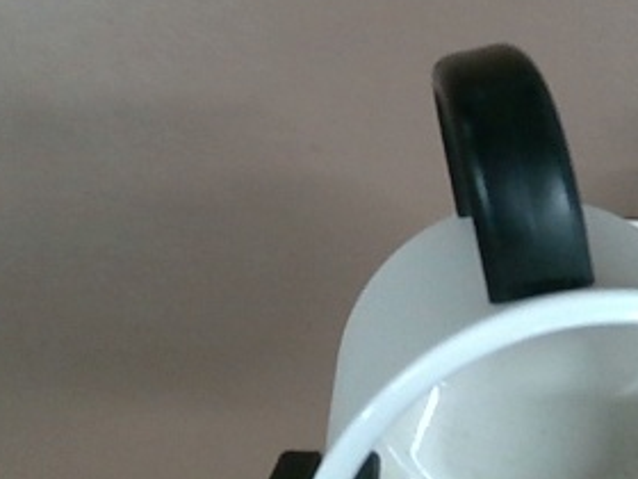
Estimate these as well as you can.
Query: What's the camera's distance to the surface at (372, 115)?
1) 216 mm
2) 388 mm
3) 120 mm
4) 697 mm
Result: 2
Query: Depth to the surface at (279, 238), please.
1) 406 mm
2) 219 mm
3) 752 mm
4) 1395 mm
Result: 1
Query: Give me the depth of the surface at (270, 12).
1) 810 mm
2) 558 mm
3) 385 mm
Result: 3
Query: How far from the surface at (372, 115) is the surface at (62, 423)?
1) 213 mm
2) 378 mm
Result: 1
Query: How far does the surface at (538, 427) lie from the point of view of this shot?
1) 207 mm
2) 142 mm
Result: 1
Query: which one is more distant the surface at (436, 80) or the surface at (62, 423)
1) the surface at (62, 423)
2) the surface at (436, 80)
Result: 1
